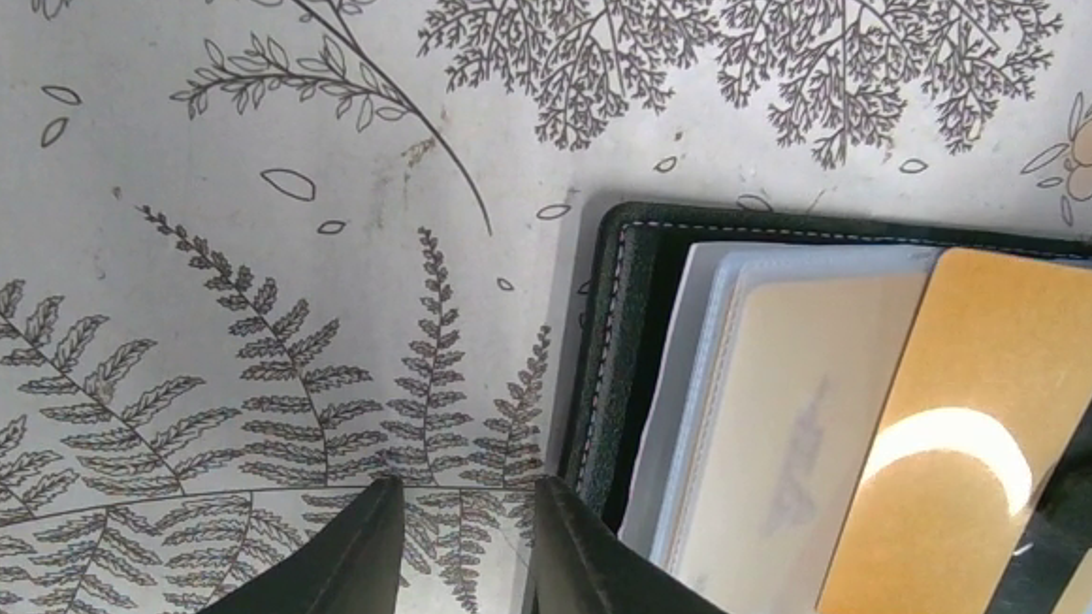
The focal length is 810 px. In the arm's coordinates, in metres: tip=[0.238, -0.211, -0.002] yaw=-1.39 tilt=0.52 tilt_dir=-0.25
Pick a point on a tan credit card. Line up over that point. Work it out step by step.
Tan credit card: pixel (1066, 358)
Where the gripper would land: (464, 481)
Error right in the image ≈ 0.112 m
Error up in the image ≈ 0.022 m
Image right, in the arm's axes = (cos(yaw), sin(yaw)) = (cos(-1.39), sin(-1.39)) = (0.180, -0.984)
Image up, in the arm's axes = (-sin(yaw), cos(yaw)) = (0.984, 0.180)
Move = error right × image right + error up × image up = 0.112 × (0.180, -0.984) + 0.022 × (0.984, 0.180) = (0.042, -0.106) m
New position = tip + move = (0.238, -0.211) + (0.042, -0.106) = (0.280, -0.317) m
Length of the move = √(0.042² + (-0.106)²) = 0.114 m
Lined up already (within 0.02 m)? 0.114 ≥ 0.02, so no
